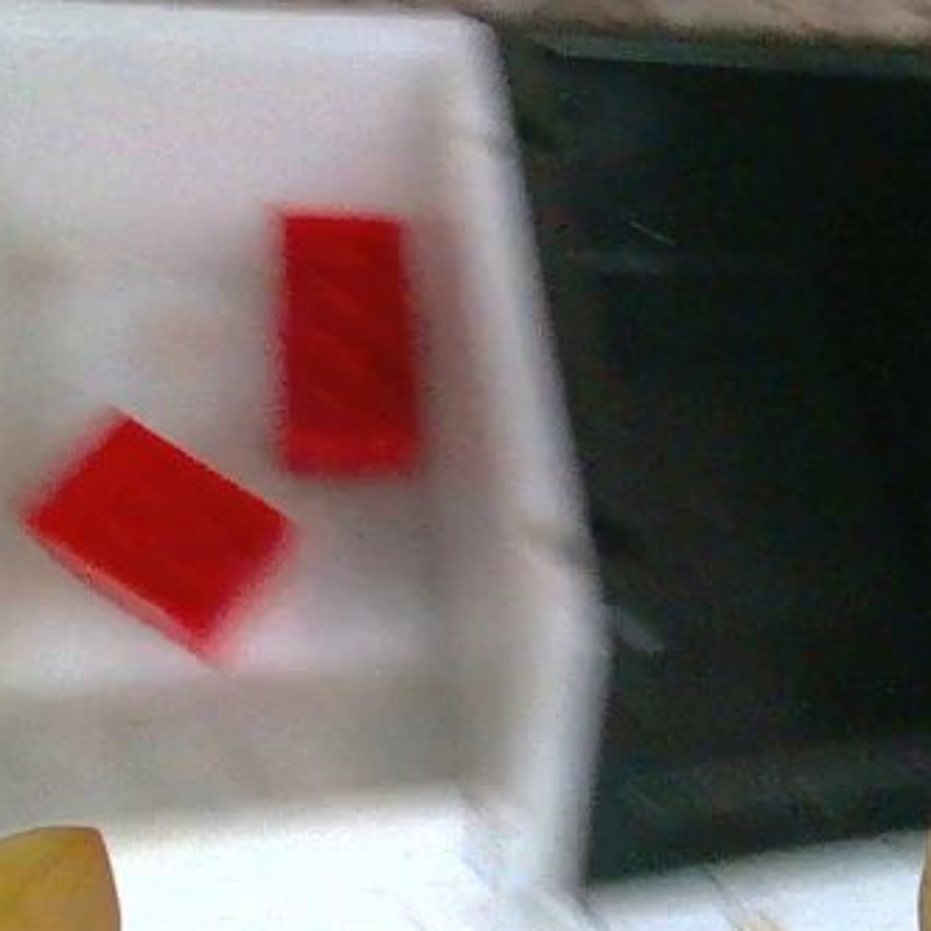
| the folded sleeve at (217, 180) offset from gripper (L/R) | No folded sleeve visible. |
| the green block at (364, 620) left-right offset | No green block visible. |
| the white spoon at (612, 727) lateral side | White spoon not visible. |
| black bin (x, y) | (825, 416) |
